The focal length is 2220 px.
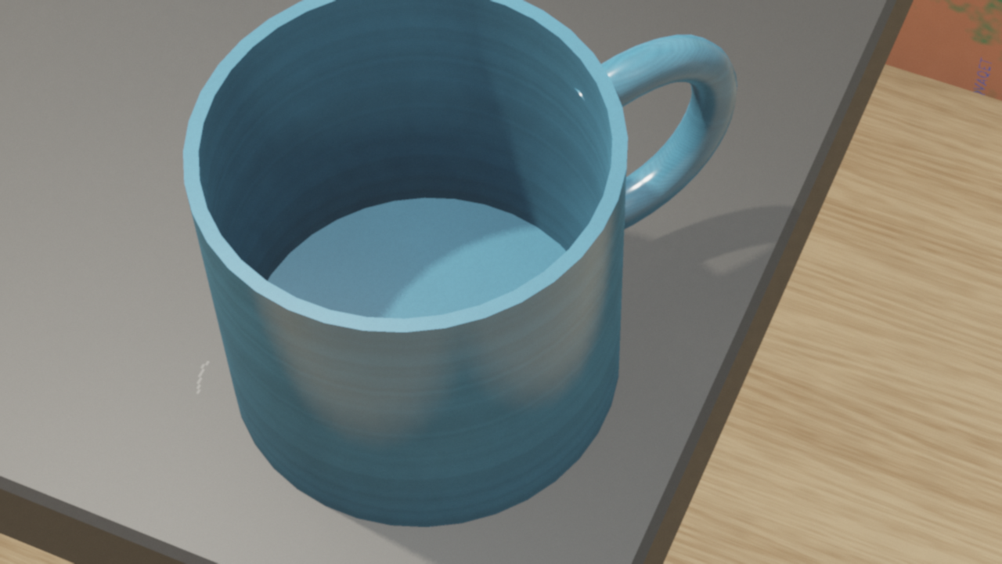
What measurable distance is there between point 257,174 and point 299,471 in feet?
0.211

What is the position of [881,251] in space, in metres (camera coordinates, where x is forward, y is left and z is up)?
(1.398, -0.240, 0.019)

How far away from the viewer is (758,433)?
4.352 feet

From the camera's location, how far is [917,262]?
4.568 feet

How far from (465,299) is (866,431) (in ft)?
2.817

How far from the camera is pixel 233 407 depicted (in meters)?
0.492

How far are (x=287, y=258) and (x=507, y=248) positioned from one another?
5.1cm

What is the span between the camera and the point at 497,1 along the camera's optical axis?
455 millimetres

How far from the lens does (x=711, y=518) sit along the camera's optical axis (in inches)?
51.02

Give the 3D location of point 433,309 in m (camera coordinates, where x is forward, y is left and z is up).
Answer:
(0.501, 0.015, -0.006)

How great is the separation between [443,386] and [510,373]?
0.045 ft

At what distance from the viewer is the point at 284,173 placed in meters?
0.488

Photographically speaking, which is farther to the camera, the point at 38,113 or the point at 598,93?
the point at 38,113

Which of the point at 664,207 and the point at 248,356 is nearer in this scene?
the point at 248,356

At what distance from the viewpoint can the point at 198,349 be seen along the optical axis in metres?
0.501

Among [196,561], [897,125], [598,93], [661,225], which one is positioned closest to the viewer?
[598,93]

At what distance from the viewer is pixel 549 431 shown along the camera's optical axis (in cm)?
46.0
